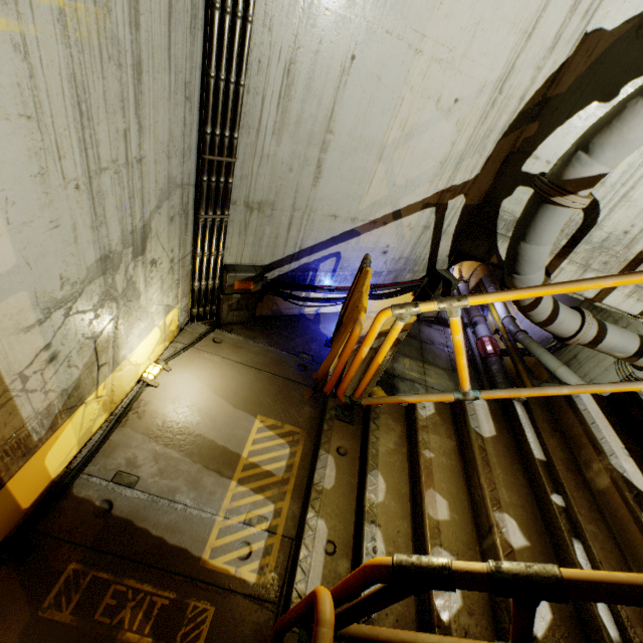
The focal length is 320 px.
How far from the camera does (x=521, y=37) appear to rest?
3391mm

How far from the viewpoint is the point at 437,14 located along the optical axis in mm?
2922

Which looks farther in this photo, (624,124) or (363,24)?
(624,124)

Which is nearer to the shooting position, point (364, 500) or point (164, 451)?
point (364, 500)

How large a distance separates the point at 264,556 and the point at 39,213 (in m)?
2.67

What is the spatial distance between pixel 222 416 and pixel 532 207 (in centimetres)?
432

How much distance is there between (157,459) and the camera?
2758 mm

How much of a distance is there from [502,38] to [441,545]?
471 cm

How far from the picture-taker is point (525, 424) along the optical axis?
9.10 ft

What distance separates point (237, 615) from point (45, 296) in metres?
2.37

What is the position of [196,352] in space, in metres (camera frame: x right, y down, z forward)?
(-1.46, 0.36, 3.74)

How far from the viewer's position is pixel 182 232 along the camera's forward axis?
10.2ft

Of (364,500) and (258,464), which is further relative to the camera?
(258,464)

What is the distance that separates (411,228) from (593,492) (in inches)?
139

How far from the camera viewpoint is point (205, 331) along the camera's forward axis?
13.0ft

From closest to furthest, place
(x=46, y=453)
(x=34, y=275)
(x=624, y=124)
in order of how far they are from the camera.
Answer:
(x=34, y=275)
(x=46, y=453)
(x=624, y=124)

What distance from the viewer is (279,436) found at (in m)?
3.26

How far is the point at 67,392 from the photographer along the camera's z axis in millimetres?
2242

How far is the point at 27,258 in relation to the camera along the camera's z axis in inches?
62.6

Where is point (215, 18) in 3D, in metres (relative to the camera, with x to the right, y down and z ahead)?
(-0.75, -2.14, 2.27)

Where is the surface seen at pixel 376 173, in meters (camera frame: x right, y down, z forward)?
(0.64, -1.74, 3.78)

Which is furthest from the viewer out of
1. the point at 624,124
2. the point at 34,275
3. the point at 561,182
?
the point at 561,182

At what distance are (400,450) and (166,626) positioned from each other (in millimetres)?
2091
